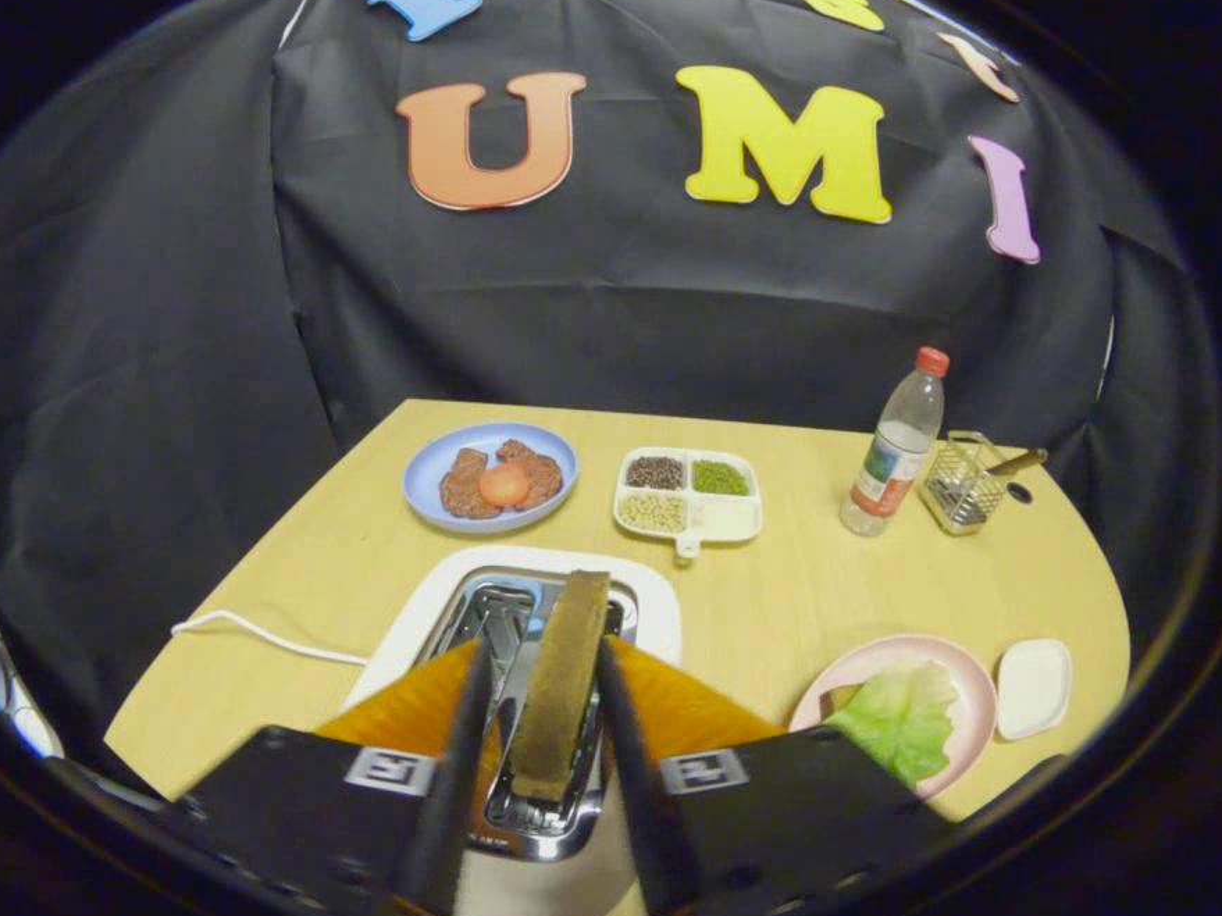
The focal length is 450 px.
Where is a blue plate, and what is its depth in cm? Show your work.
Pixel: (490, 434)
Edge pixels: (403, 478), (576, 478)
Size in pixels = 576 - 403 = 173 px
Physical size: about 19.8 cm
Distance = focal length * physical size / size in pixels = 450 * 19.8 / 173 = 51.5 cm
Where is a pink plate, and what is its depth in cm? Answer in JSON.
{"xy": [866, 660], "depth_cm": 24.8}
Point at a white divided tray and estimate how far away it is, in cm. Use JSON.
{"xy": [719, 514], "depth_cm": 43.9}
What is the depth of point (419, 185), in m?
0.571
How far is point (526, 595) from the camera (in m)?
0.190
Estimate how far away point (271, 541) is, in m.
0.412
